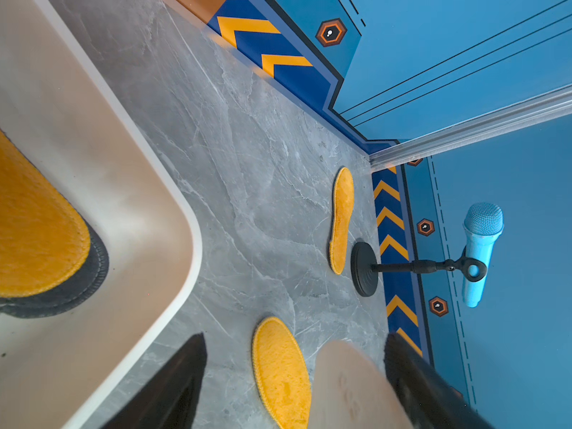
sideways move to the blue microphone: right: 27.3 cm
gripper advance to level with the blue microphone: 24.1 cm
